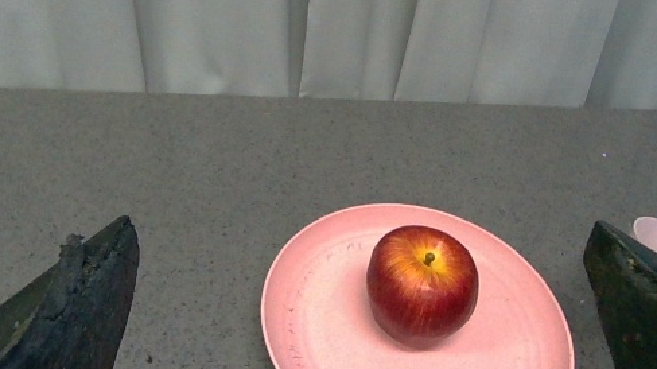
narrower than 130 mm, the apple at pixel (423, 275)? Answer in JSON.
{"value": true}
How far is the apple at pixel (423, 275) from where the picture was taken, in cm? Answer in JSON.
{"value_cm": 36.2}
